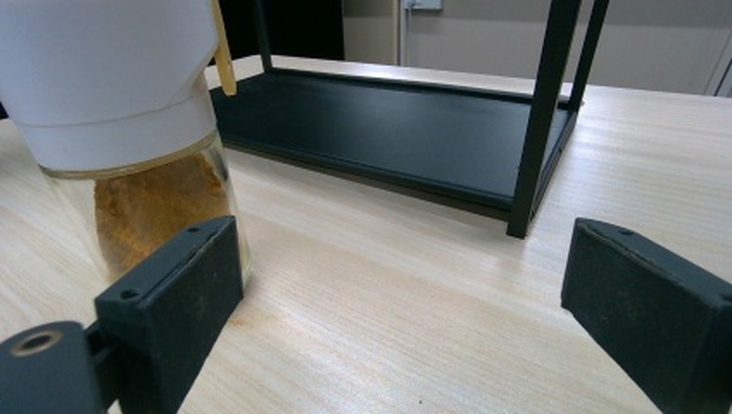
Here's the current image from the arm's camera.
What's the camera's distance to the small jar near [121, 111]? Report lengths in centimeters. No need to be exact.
Approximately 14 centimeters.
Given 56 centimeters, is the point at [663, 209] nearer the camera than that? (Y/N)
Y
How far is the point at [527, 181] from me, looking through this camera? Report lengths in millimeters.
236 millimeters, roughly.
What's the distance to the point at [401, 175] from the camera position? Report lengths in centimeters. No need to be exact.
Close to 30 centimeters.
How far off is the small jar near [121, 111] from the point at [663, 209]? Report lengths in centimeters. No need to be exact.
About 34 centimeters.
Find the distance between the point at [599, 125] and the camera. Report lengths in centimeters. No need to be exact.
About 42 centimeters.
